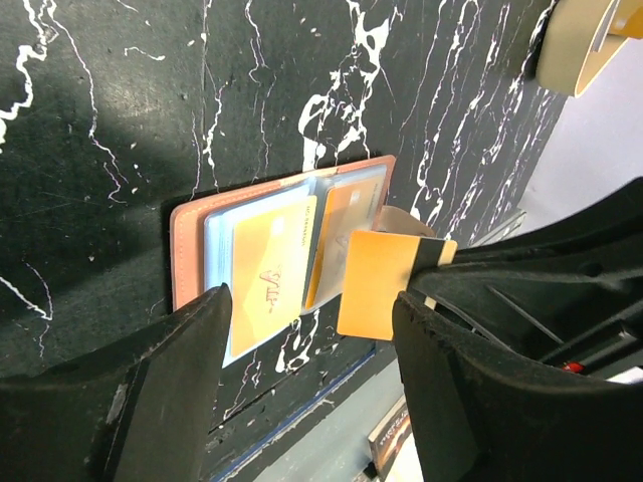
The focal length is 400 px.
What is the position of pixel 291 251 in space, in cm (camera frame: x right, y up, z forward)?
(-1.2, -0.4, 21.1)

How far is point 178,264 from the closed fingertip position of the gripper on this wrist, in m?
0.059

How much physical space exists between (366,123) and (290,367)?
191mm

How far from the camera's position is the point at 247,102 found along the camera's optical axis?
0.526 ft

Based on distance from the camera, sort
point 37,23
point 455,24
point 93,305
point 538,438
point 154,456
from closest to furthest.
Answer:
point 538,438 → point 154,456 → point 37,23 → point 93,305 → point 455,24

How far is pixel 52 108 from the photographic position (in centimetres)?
11.2

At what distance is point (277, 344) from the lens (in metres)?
0.276

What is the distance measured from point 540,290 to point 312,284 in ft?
0.408

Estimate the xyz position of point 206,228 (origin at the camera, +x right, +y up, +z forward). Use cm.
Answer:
(-4.4, 0.6, 16.2)

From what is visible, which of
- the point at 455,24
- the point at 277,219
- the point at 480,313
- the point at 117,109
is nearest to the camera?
the point at 117,109

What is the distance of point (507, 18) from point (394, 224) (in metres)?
0.186

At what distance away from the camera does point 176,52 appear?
0.130 metres

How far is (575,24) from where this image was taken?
0.339 meters

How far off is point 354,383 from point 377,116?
0.314m

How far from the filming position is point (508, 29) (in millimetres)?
308

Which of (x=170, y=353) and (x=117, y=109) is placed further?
(x=117, y=109)

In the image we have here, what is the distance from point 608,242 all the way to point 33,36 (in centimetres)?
23.8

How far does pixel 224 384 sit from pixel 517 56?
14.32 inches

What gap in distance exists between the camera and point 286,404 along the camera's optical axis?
340 millimetres

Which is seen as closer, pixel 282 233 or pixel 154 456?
pixel 154 456

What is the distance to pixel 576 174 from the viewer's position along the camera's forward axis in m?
0.616

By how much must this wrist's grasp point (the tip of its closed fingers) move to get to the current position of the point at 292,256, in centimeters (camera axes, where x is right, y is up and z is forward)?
(-1.0, 1.2, 6.5)

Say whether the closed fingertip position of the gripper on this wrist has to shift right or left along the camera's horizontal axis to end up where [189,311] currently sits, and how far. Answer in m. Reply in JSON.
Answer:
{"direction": "left", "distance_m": 0.034}

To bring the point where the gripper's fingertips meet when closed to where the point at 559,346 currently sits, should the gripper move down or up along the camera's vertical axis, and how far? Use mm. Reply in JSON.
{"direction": "down", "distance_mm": 32}

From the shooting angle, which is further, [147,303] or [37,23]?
[147,303]

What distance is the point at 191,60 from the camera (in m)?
0.135

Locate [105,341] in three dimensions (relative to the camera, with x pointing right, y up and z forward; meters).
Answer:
(-0.088, -0.041, 0.165)
